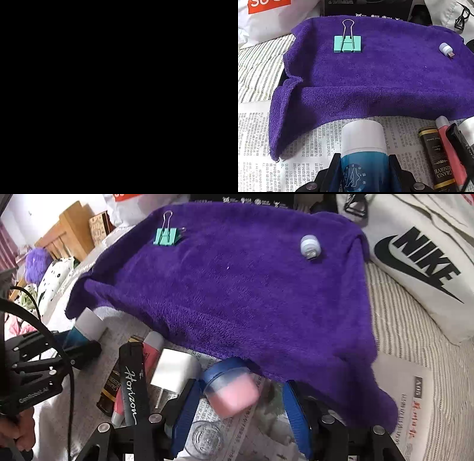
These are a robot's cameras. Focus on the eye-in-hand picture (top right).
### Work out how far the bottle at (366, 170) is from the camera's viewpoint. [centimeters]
about 8.4 centimeters

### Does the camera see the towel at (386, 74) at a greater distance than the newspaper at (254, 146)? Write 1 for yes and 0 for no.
1

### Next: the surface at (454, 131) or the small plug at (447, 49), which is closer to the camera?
the surface at (454, 131)

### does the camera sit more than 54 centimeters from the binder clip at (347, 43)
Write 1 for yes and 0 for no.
0

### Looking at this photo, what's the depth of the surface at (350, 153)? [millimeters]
about 92 millimeters

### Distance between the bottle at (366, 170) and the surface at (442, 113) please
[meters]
about 0.115 meters

